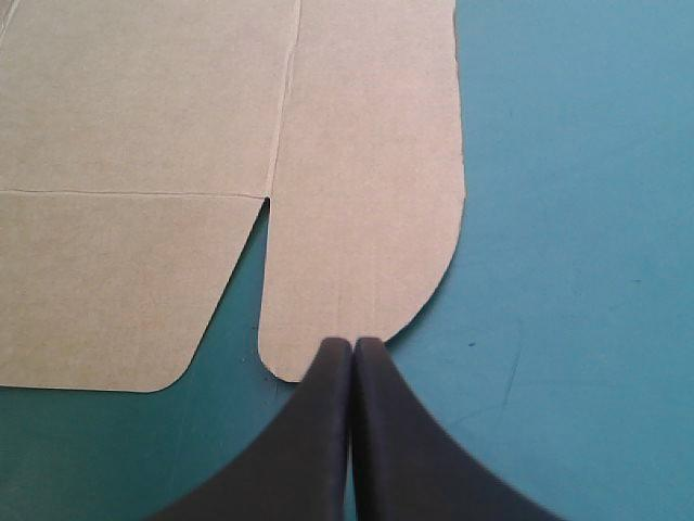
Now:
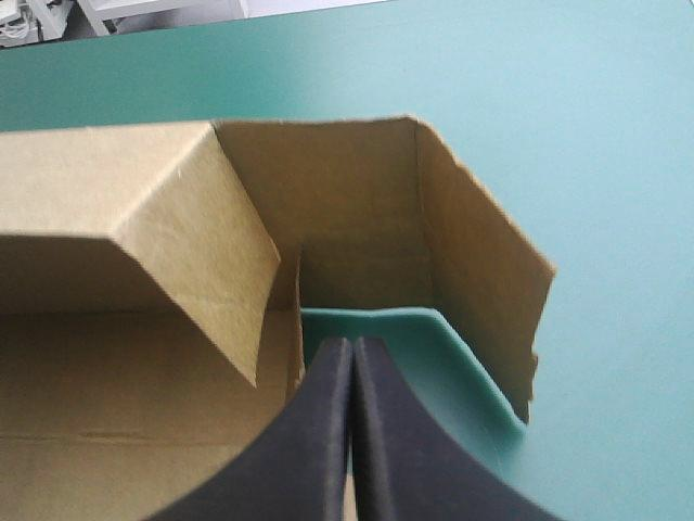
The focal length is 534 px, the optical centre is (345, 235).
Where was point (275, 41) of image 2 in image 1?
out of view
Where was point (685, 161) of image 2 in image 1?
out of view
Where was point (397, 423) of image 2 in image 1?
on the gripper
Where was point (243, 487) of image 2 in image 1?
on the gripper
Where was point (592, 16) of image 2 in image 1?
out of view
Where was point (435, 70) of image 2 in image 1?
out of view
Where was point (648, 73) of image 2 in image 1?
out of view
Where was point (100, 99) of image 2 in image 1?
out of view
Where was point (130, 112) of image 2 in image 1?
out of view
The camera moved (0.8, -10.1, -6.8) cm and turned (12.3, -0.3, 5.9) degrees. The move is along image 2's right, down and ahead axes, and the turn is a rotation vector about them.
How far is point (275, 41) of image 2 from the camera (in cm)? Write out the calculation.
In image 1: out of view, so can't triangulate
Depth by eye ≈ 59.7 cm
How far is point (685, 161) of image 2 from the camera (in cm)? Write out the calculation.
In image 1: out of view, so can't triangulate
Depth by eye ≈ 42.3 cm
